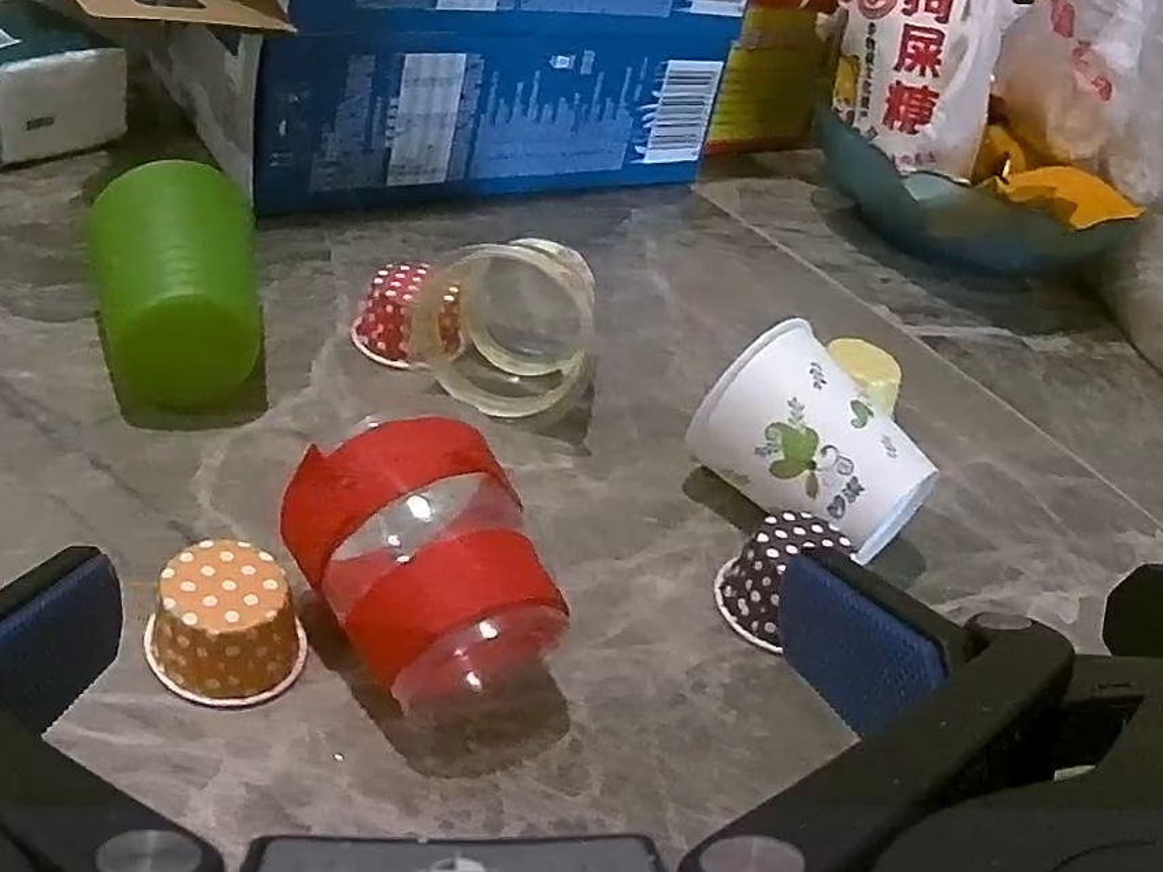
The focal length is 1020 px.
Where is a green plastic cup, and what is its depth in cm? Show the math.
Location: (170, 225)
Edges: (97, 291), (255, 277)
Apparent span = sqrt((255 - 97)^2 + (291 - 277)^2) = 159 px
Real span: about 6.2 cm
Distance = focal length * real span / apparent span = 1020 * 6.2 / 159 = 39.8 cm
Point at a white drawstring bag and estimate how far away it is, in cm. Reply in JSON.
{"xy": [922, 15], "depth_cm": 55.6}
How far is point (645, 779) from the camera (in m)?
0.275
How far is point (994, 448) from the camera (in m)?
0.451
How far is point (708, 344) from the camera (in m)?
0.496
